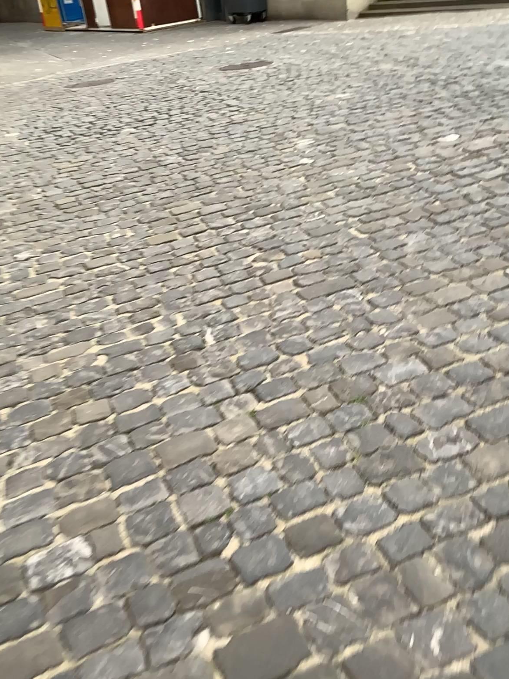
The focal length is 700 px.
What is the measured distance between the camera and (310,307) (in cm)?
288

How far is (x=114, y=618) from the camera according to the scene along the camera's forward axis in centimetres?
168

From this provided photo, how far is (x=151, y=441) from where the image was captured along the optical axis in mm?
2258

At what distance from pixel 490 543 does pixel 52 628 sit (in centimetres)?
107

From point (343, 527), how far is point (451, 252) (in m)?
1.76

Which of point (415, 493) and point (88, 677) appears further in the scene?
point (415, 493)

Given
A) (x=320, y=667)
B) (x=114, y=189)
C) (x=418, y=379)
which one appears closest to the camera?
(x=320, y=667)

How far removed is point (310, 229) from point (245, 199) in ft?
2.51

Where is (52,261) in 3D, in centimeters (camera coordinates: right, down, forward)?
(-109, -42, 380)

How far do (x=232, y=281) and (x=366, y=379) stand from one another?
105cm

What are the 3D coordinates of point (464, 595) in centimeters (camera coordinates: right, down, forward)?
(48, 58, 158)

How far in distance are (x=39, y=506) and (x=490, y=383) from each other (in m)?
1.46

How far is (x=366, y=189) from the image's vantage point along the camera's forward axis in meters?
4.14

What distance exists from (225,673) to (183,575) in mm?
311

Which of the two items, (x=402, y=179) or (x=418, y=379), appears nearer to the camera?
(x=418, y=379)

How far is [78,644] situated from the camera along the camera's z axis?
5.34ft

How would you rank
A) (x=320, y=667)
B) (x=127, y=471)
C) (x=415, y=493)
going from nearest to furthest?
(x=320, y=667), (x=415, y=493), (x=127, y=471)

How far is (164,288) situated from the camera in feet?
10.7

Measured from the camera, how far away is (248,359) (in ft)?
8.49

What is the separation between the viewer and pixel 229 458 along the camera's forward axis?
2126 mm

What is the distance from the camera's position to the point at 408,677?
1.42 m

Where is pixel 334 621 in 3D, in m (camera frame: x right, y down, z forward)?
(0.18, 0.63, 1.56)

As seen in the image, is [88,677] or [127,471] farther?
[127,471]
